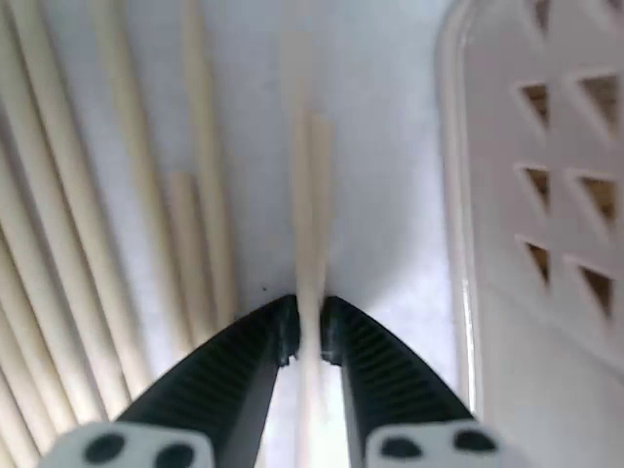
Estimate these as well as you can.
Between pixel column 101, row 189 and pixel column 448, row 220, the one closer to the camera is pixel column 101, row 189.
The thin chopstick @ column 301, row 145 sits 12.1 cm from the camera.
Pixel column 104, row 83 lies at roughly 10.9 cm from the camera.
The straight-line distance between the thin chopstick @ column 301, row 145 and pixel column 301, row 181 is 1.0 cm.
